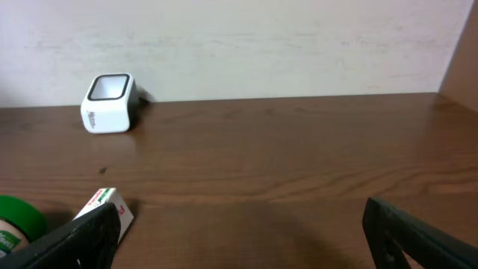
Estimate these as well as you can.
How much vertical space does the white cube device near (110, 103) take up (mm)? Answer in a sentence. As it sits, the white cube device near (110, 103) is 87 mm tall.
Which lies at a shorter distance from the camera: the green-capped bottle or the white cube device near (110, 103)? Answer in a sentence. Comparing how far the green-capped bottle and the white cube device near (110, 103) are from the camera, the nearer is the green-capped bottle.
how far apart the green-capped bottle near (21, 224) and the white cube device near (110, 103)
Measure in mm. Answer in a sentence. Taking depth into account, the green-capped bottle near (21, 224) and the white cube device near (110, 103) are 267 mm apart.
